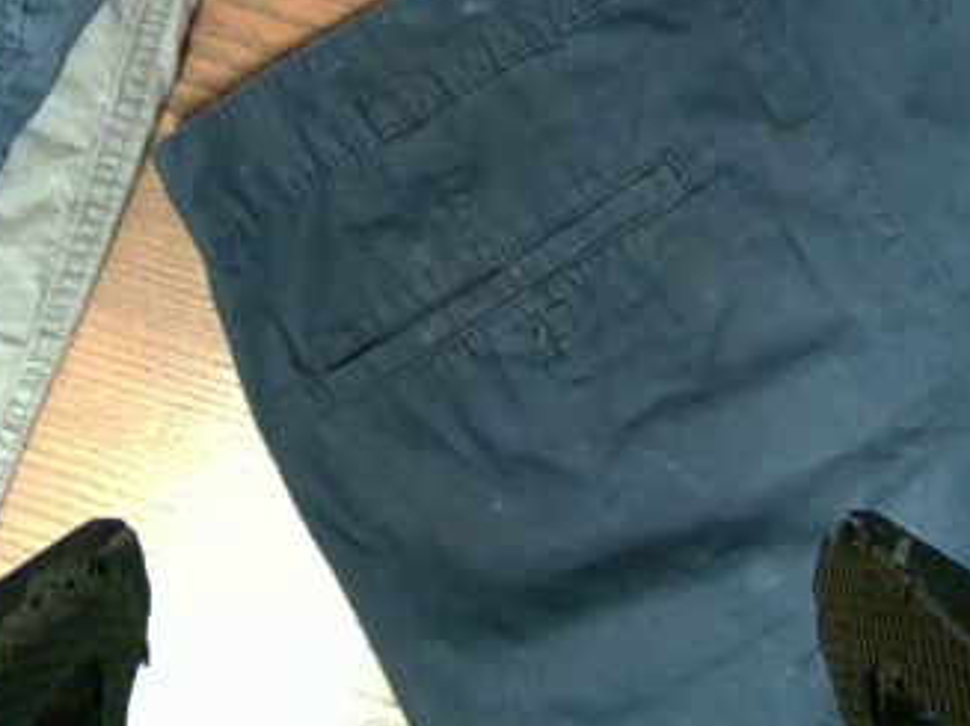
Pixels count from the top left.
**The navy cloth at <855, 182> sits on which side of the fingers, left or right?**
right

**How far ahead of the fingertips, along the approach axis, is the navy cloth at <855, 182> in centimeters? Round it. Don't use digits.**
twenty-four centimetres

